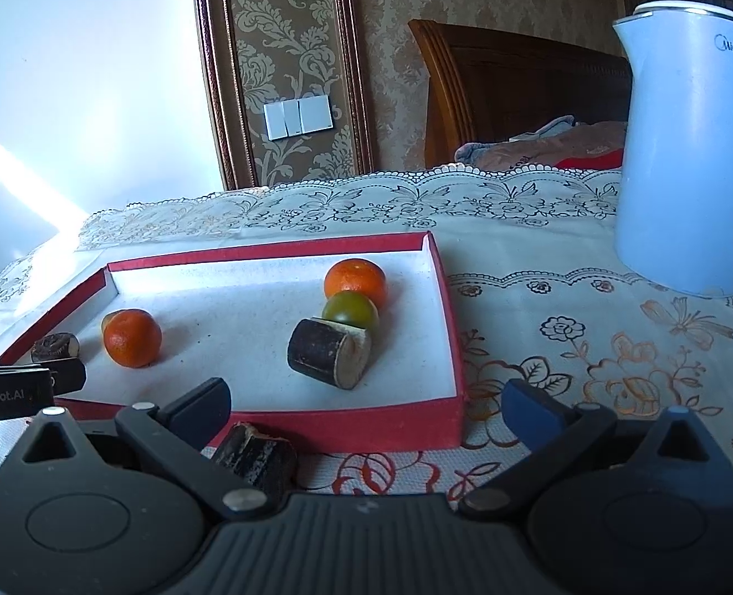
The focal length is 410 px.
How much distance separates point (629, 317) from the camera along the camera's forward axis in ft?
0.79

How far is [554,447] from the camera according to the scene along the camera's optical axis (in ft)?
0.23

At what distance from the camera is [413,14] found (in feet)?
3.44

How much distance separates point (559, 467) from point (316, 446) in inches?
5.35

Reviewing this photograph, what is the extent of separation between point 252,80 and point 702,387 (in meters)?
0.97

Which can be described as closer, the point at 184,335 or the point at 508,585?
the point at 508,585

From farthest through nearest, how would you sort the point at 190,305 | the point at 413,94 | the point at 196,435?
the point at 413,94, the point at 190,305, the point at 196,435

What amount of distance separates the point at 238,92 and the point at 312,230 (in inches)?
23.15

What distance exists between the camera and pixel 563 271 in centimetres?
30.8

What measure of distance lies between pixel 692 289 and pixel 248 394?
33.4 cm

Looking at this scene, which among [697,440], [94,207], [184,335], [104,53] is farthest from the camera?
[94,207]

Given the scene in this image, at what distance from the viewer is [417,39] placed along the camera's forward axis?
1.06 metres

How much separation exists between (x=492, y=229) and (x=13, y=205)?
1.00 metres

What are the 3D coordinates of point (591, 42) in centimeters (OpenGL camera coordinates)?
(120.6, 133.9, -164.5)

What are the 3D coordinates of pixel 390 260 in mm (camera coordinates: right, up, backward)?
(19, 29, -330)

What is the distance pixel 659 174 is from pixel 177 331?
39.6 cm

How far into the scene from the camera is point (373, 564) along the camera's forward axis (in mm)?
45

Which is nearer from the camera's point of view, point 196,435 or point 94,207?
point 196,435

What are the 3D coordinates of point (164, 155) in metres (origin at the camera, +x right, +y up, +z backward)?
(-0.466, 0.324, -0.830)

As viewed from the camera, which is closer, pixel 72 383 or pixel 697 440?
pixel 697 440

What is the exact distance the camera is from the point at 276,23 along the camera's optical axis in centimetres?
80.9

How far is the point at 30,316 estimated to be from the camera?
347mm

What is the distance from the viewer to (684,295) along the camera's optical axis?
0.25 metres
